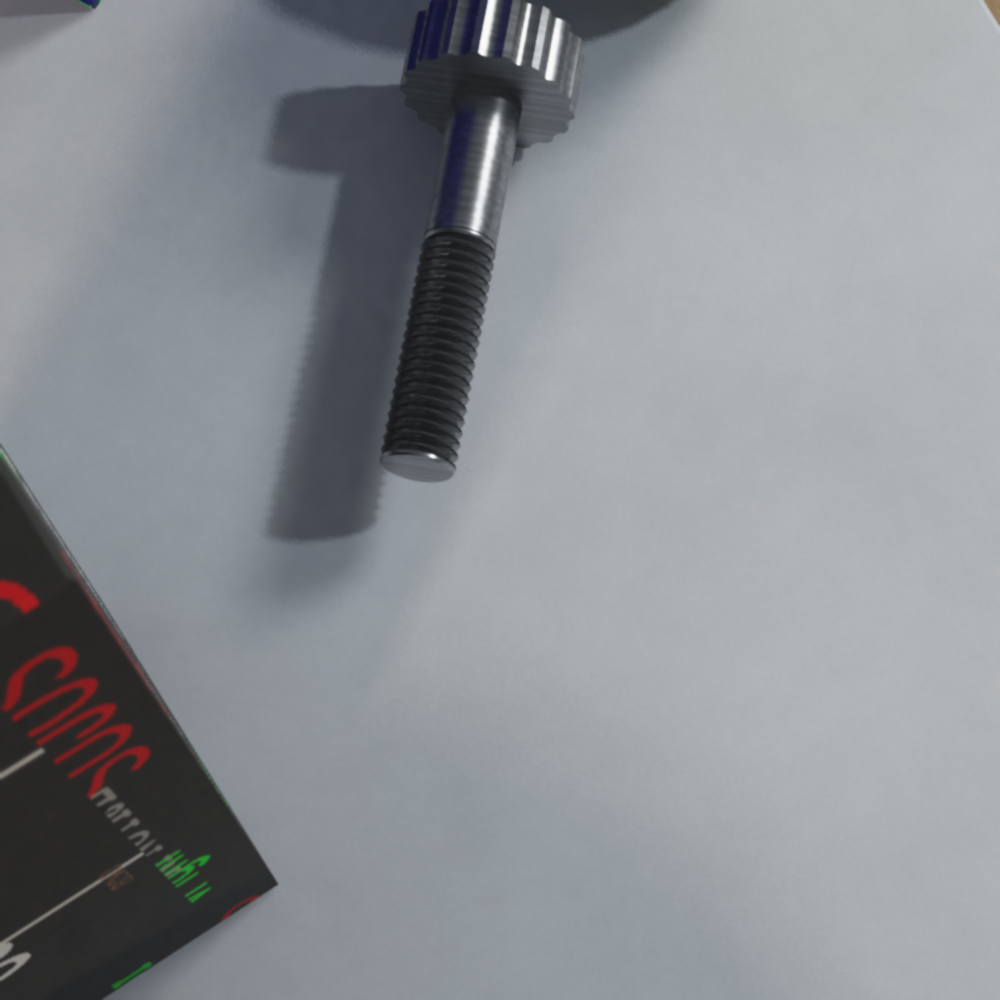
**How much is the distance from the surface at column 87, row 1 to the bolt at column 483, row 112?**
4.1 inches.

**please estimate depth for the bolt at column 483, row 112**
16.6 inches.

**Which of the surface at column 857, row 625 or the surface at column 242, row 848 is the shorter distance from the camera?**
The surface at column 242, row 848.

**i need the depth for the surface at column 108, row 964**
14.3 inches.

